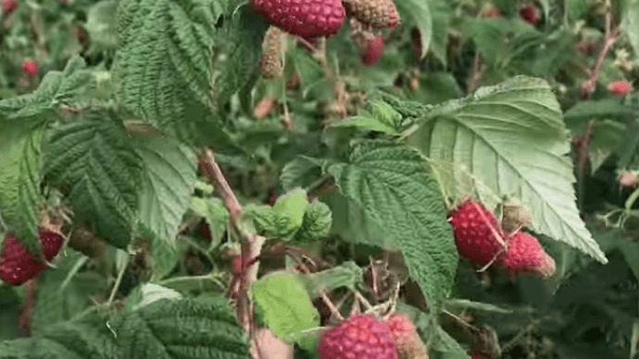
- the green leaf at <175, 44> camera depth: 57.1 cm
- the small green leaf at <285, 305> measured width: 2.0 cm
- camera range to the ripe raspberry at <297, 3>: 59.5 cm
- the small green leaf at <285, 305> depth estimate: 58.3 cm
